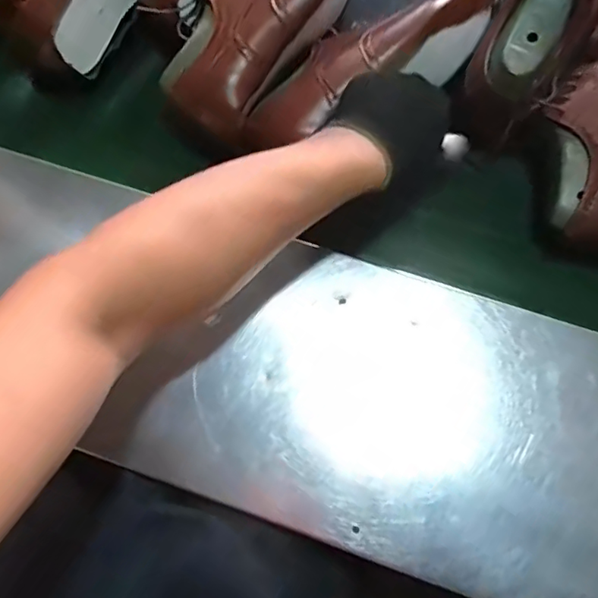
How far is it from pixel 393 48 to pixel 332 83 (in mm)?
61

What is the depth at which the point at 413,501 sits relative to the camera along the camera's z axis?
0.401 m

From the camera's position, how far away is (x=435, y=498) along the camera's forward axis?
402mm

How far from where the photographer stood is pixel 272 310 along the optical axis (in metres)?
0.440

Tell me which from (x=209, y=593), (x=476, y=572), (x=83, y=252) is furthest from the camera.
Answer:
(x=209, y=593)

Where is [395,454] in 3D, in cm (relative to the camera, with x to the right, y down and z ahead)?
(7.4, 12.0, 41.2)

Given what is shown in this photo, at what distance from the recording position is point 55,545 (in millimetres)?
410

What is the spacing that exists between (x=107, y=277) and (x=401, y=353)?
252 mm

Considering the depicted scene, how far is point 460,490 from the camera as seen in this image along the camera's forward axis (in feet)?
1.324

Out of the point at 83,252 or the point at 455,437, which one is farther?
the point at 455,437

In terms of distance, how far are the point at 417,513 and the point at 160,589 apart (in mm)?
215

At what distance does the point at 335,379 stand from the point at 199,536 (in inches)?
6.83

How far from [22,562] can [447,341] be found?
14.56 inches

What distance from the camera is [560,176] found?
0.454m

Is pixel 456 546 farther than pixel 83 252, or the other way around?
pixel 456 546

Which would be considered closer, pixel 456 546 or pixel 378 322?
pixel 456 546

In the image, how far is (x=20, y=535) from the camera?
399 mm

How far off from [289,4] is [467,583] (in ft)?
1.608

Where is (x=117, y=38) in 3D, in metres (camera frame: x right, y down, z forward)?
(-0.187, -0.268, 0.550)

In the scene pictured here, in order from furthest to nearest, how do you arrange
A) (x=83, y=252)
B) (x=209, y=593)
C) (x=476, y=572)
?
(x=209, y=593), (x=476, y=572), (x=83, y=252)

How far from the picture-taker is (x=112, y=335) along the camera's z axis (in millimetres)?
278

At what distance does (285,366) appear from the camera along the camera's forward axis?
0.431 meters

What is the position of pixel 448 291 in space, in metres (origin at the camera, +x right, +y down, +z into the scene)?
(0.126, -0.007, 0.448)
